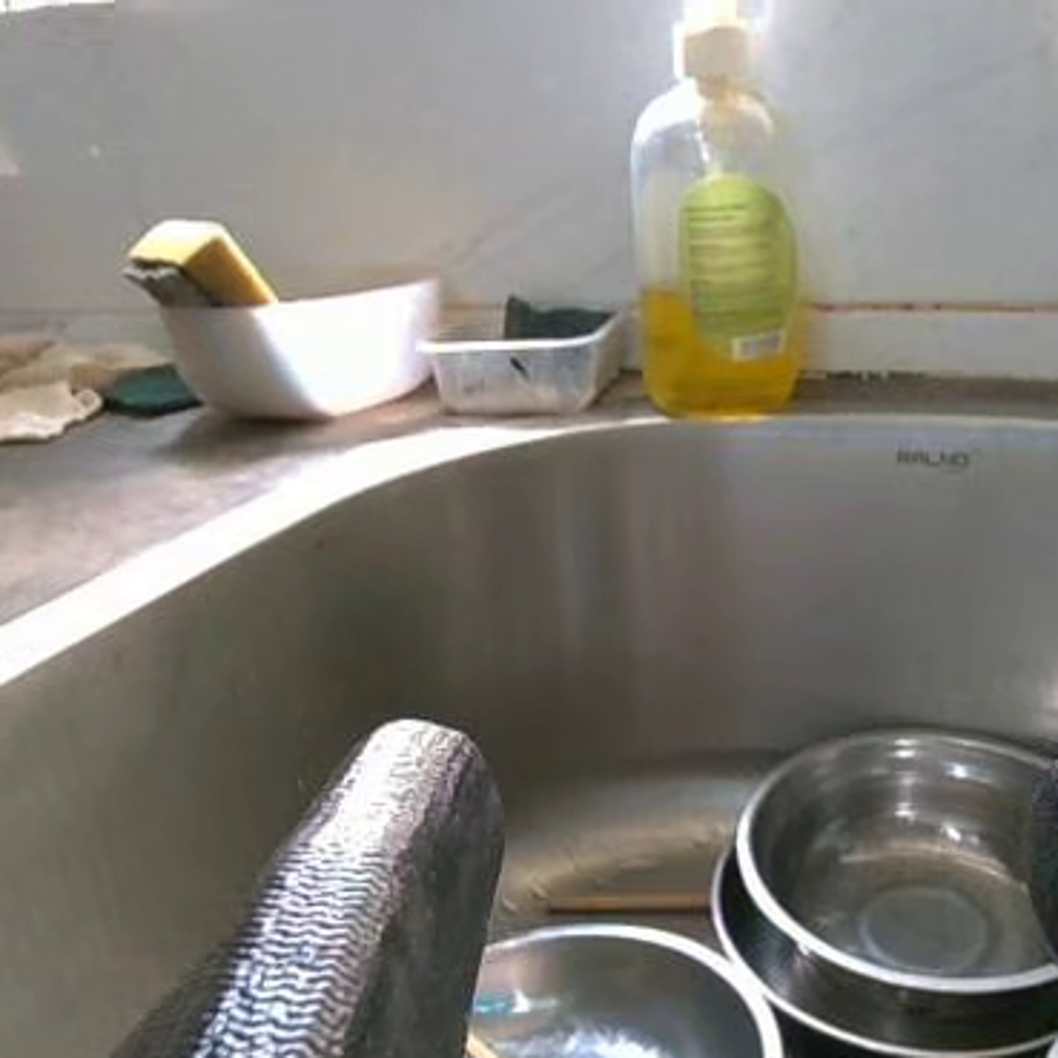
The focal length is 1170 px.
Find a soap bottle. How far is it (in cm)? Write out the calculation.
Location: (712, 222)
Opposite edges: (633, 214), (788, 204)
Apparent size = sqrt((788 - 633)^2 + (214 - 204)^2) = 155 px
True size ≈ 6.8 cm
Distance = focal length * true size / apparent size = 1170 * 6.8 / 155 = 51.3 cm
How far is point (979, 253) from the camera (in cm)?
51.5
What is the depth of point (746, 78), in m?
0.470
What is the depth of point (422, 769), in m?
0.089
